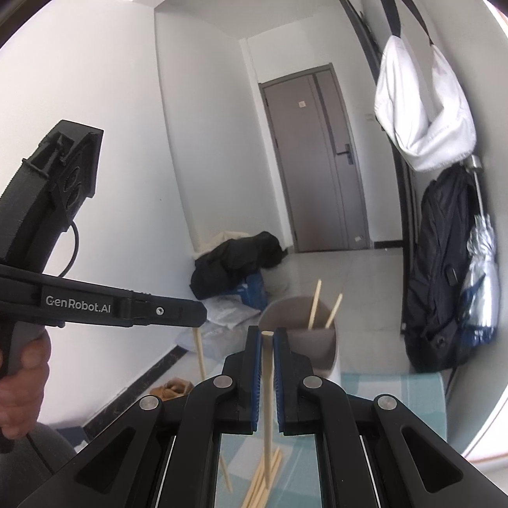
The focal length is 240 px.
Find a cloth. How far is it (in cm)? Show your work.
Pixel: (221, 269)
Edge pixels: (224, 242), (243, 279)
Size in the image = sqrt((243 - 224)^2 + (279 - 242)^2) = 42 px
Actual size ≈ 22.5 cm
Depth = focal length * actual size / size in the image = 240 * 22.5 / 42 = 128.6 cm
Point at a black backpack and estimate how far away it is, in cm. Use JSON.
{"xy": [433, 346], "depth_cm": 37.3}
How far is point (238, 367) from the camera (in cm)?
9.1
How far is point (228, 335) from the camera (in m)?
1.156
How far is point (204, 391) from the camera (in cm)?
7.2
